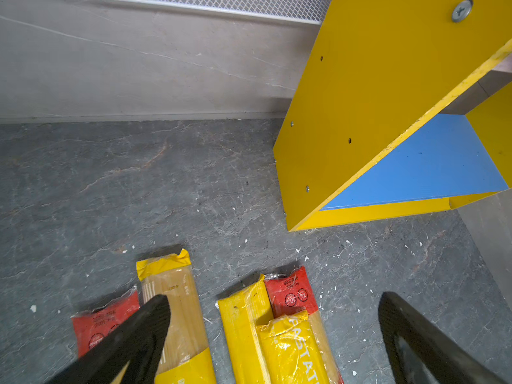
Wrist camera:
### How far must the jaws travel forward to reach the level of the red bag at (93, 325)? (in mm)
Around 137 mm.

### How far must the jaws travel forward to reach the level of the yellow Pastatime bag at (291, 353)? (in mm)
Around 132 mm.

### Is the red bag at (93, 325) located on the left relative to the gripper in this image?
Yes.

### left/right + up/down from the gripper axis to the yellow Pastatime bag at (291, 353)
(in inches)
Right by 1.1 in; down by 11.3 in.

